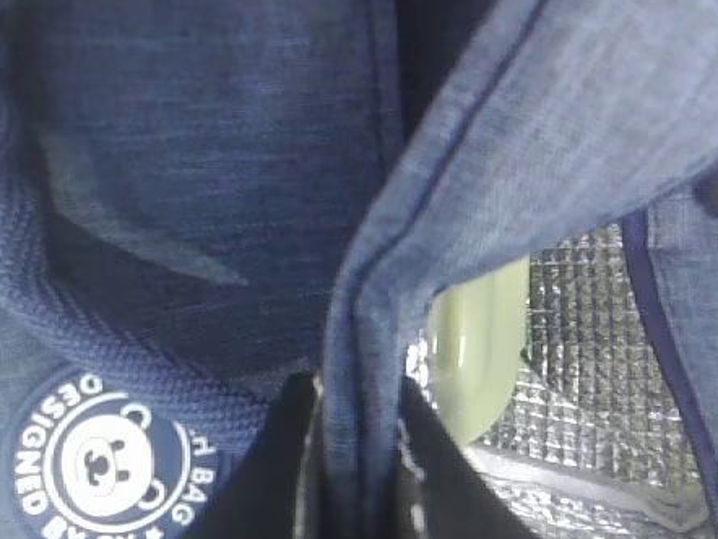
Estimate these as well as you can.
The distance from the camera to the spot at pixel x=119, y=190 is 13.5 cm.
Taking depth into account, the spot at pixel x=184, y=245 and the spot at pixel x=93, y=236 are 1.5 cm apart.
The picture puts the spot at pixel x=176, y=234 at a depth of 13.8 cm.
